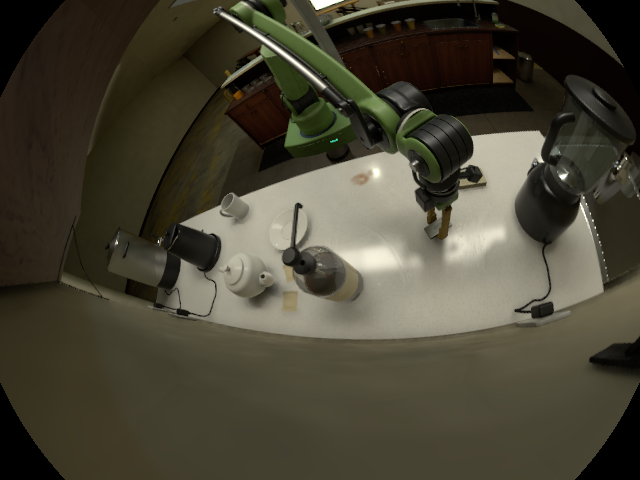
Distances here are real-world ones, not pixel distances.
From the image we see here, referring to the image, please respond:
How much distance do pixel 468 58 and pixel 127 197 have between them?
7858mm

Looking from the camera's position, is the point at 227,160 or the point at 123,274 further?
the point at 227,160

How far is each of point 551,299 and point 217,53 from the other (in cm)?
1126.4

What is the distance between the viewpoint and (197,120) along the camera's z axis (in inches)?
258.49

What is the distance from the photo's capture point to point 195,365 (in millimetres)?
113

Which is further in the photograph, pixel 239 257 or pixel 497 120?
pixel 497 120

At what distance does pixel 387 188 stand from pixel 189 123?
914.8cm

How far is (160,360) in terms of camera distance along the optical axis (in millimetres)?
98

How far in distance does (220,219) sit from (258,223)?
0.924 feet

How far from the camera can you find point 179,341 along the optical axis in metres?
0.185

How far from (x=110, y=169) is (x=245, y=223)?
6768 mm

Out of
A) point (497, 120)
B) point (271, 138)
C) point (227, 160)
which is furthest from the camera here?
point (227, 160)

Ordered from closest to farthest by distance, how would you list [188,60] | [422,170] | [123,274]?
1. [422,170]
2. [123,274]
3. [188,60]

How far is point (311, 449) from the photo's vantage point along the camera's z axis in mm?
40

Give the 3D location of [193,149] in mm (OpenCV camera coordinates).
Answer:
(-3524, -2521, 4772)

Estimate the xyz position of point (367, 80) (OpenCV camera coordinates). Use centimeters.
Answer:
(49.4, -165.8, 171.8)

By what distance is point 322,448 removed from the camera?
0.041 metres

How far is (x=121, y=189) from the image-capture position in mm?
4102

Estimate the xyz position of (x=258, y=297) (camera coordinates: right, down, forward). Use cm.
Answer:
(-19.9, 18.7, 64.8)

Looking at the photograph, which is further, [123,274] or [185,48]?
[185,48]

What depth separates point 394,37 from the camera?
1.195 m

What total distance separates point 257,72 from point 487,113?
9.199 ft

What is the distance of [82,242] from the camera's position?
2922mm
